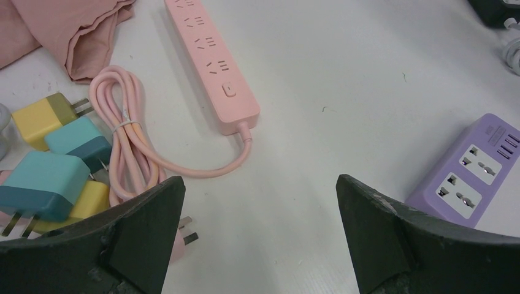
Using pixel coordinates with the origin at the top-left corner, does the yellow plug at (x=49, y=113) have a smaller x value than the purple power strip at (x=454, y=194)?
yes
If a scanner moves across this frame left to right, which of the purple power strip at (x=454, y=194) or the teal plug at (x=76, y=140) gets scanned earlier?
the teal plug
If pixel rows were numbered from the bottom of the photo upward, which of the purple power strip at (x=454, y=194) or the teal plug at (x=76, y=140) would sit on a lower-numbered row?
the purple power strip
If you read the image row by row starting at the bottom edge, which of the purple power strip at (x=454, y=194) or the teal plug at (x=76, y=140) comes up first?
the purple power strip
